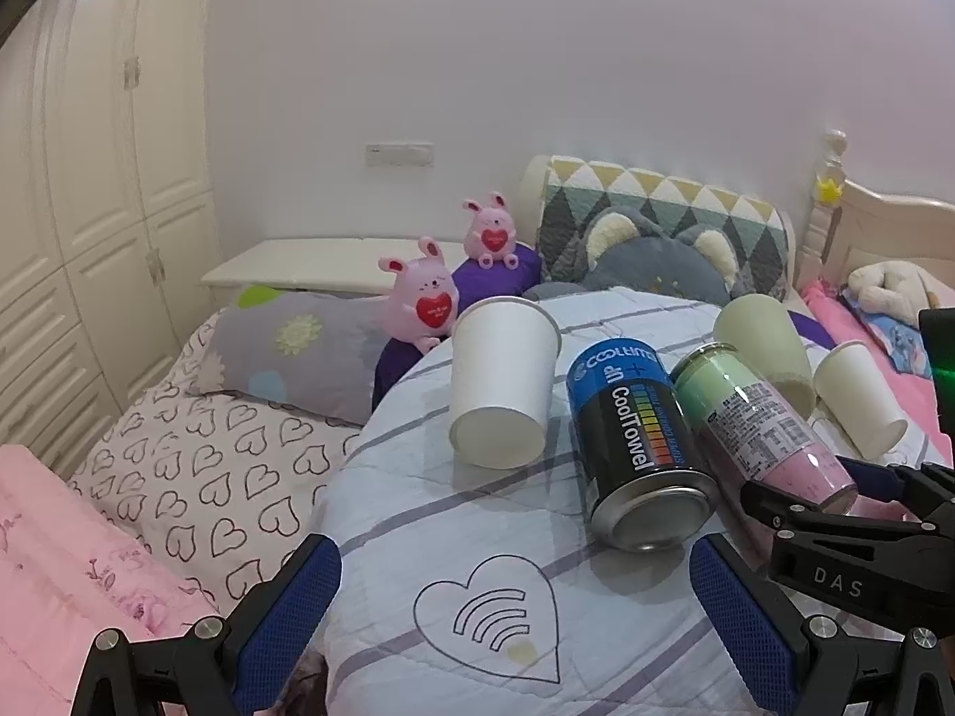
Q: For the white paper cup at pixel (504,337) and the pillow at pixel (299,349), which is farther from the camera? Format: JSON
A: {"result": "pillow"}
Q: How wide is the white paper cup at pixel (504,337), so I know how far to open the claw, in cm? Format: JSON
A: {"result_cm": 5.5}
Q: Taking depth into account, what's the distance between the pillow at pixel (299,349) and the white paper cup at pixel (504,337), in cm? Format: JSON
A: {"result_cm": 82.0}
